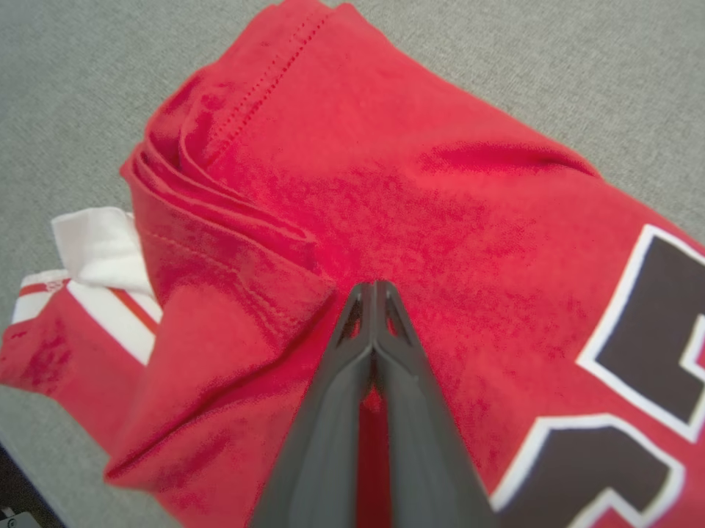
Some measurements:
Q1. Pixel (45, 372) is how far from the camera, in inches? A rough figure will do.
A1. ~5 inches

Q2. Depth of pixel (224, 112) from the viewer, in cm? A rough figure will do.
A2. ~13 centimeters

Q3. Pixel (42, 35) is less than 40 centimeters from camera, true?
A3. yep

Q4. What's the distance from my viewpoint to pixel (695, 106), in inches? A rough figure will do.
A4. ~6 inches

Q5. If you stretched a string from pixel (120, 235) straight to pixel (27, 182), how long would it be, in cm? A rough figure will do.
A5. ~8 centimeters

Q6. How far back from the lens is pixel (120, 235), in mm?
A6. ~126 millimeters

